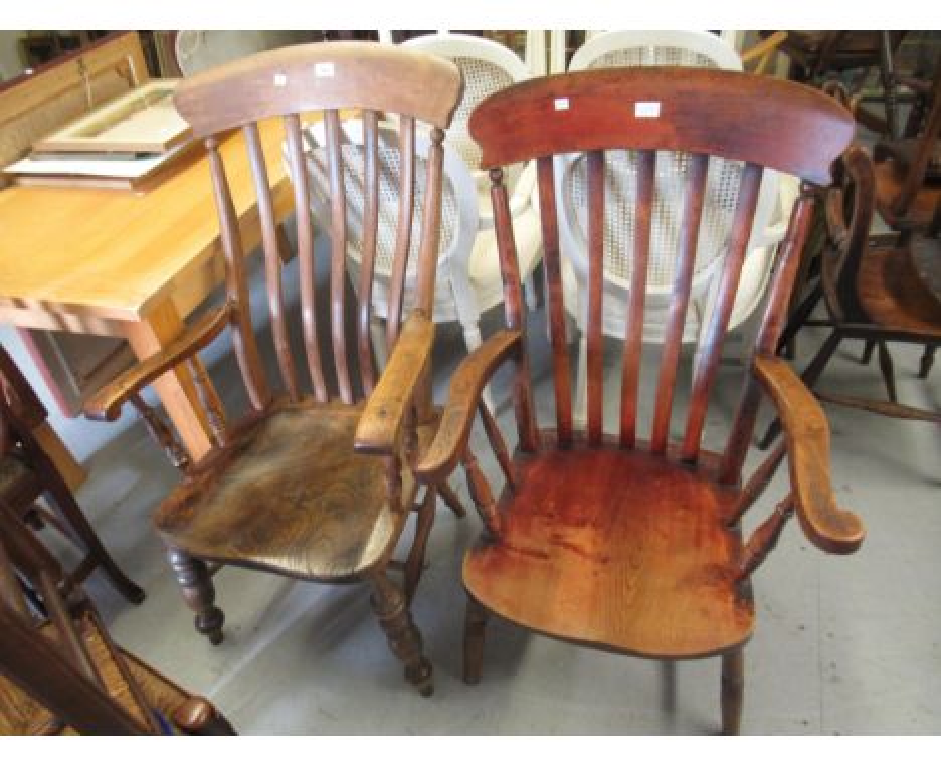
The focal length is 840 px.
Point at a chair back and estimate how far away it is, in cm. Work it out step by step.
Location: (648, 137)
Opposite edges: (624, 447), (680, 69)
Span in the image = √((680 − 624)² + (447 − 69)²) = 382 px
True span ≈ 64.6 cm
Distance = focal length × true span ÷ span in the image = 840 × 64.6 ÷ 382 = 142.1 cm
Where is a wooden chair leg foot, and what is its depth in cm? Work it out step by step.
Location: (403, 634)
Opposite edges: (377, 576), (429, 694)
Span in the image = √((429 − 377)² + (694 − 576)²) = 129 px
True span ≈ 25.6 cm
Distance = focal length × true span ÷ span in the image = 840 × 25.6 ÷ 129 = 166.7 cm
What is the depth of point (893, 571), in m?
1.968
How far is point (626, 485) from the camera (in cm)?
162.7
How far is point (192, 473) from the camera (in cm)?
169.9
